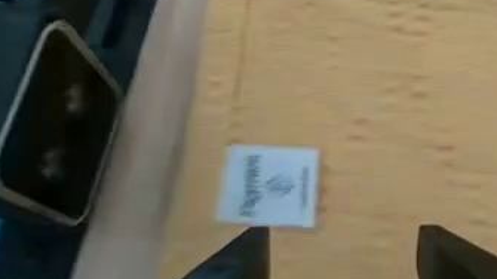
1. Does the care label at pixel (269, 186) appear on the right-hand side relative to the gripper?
Nope
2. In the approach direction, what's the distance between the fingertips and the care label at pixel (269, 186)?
Approximately 0.043 m.
